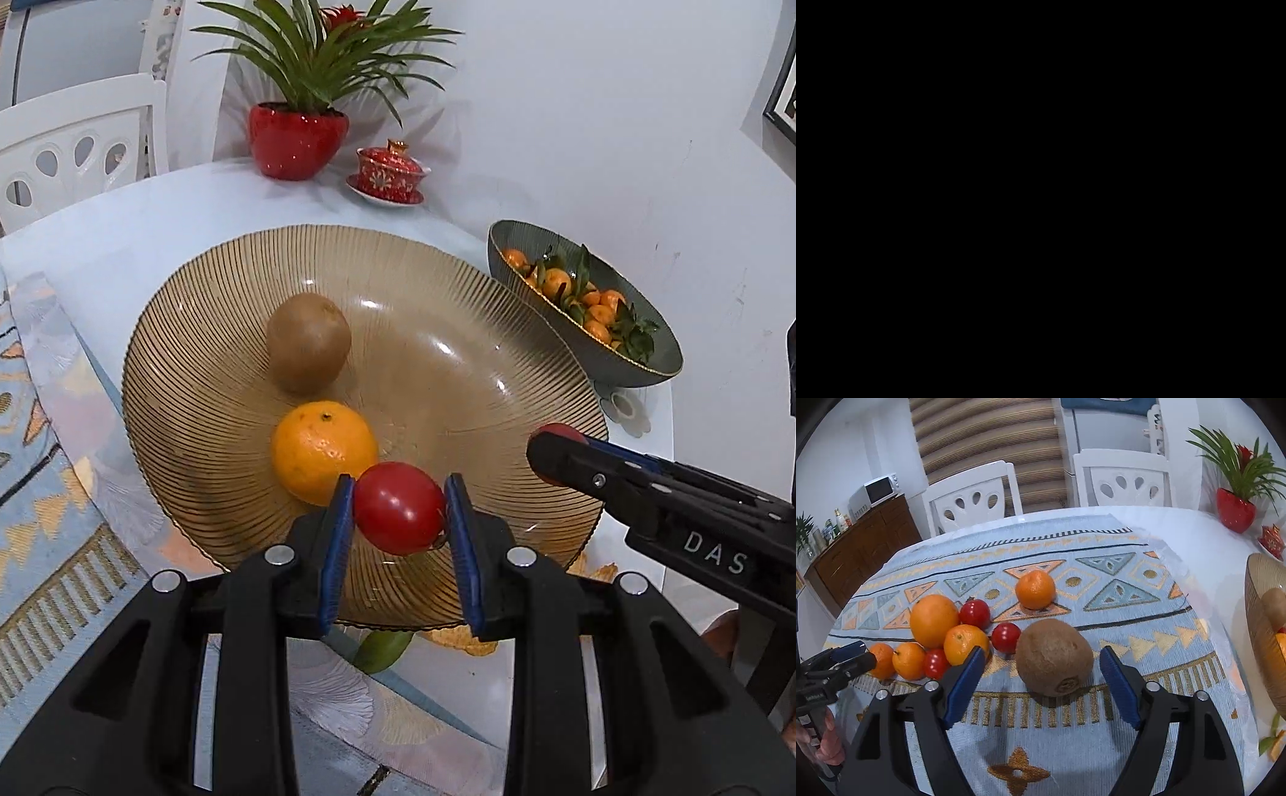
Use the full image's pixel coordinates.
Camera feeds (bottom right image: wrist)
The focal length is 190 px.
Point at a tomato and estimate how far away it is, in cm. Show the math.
Position in the image: (1005, 637)
Edges: (1000, 652), (1009, 622)
Size in pixels = √((1009 - 1000)² + (652 - 622)²) = 31 px
Physical size ≈ 2.8 cm
Distance from the camera = focal length × physical size / size in pixels = 190 × 2.8 / 31 = 17.2 cm
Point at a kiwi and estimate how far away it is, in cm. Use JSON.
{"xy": [1053, 657], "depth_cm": 11.4}
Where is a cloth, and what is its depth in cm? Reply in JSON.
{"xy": [1101, 750], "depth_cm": 9.7}
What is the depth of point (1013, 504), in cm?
61.0
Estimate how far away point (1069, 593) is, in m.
0.211
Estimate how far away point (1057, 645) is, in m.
0.118
